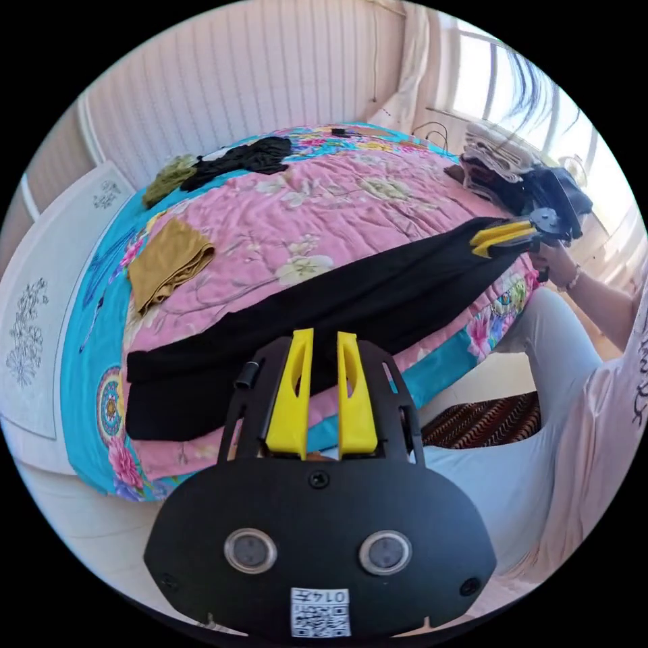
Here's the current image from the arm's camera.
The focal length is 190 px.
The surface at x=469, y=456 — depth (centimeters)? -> Maybe 22 cm.
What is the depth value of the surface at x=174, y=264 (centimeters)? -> Approximately 41 cm.
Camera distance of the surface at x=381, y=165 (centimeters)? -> The camera is 64 cm from the surface at x=381, y=165.
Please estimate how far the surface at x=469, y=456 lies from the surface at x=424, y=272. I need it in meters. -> I get 0.37 m.
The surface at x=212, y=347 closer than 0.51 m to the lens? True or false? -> true
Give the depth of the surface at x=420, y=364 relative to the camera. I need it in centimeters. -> 33 cm.
